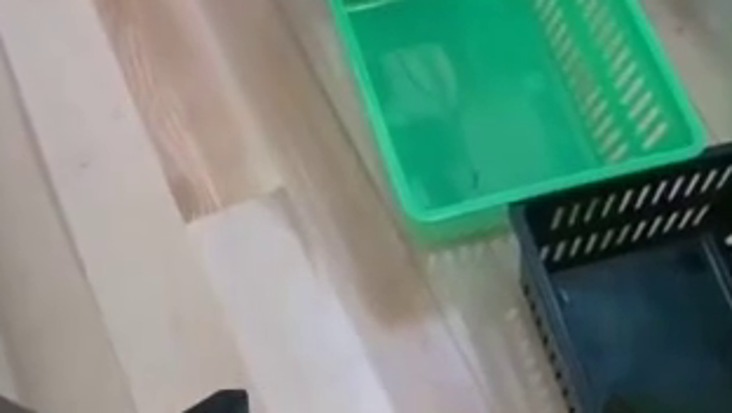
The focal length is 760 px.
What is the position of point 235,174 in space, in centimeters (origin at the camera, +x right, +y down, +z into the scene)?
(-5.5, -1.2, 32.2)

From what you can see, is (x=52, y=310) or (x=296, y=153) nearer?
(x=52, y=310)

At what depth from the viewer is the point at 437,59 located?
13.96 inches

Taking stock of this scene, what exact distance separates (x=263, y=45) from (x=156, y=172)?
0.258 feet

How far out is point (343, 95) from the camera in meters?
0.344

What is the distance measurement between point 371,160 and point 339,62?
0.053 meters

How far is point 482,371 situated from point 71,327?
15.9cm

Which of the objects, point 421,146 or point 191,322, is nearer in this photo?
point 191,322

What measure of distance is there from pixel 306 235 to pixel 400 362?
65 mm

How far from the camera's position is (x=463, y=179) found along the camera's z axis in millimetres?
326

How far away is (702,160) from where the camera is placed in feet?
0.888

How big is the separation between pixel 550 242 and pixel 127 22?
214 millimetres

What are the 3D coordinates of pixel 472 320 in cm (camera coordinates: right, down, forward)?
(4.2, 4.5, 29.7)

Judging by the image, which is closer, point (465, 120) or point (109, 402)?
point (109, 402)

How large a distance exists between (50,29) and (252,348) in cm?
17.8

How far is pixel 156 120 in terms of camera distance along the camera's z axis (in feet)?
1.091

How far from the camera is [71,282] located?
11.68 inches

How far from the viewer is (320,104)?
0.341m

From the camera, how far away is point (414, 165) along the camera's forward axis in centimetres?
32.8

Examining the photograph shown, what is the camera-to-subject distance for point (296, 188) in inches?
12.63

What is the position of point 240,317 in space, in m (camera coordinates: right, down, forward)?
(-0.049, 0.044, 0.294)
